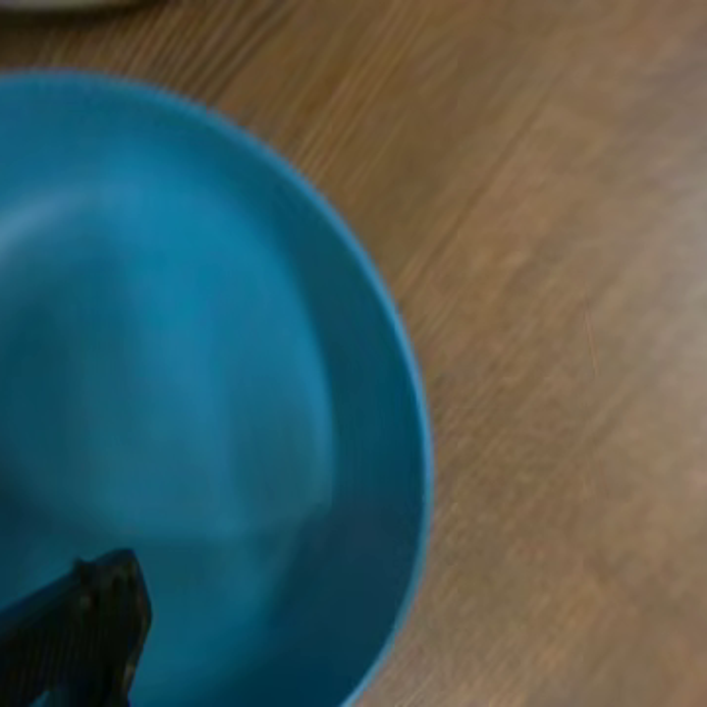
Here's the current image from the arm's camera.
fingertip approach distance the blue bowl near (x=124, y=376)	120 mm.
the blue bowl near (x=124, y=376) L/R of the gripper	Left.
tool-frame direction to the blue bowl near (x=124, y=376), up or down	Down.
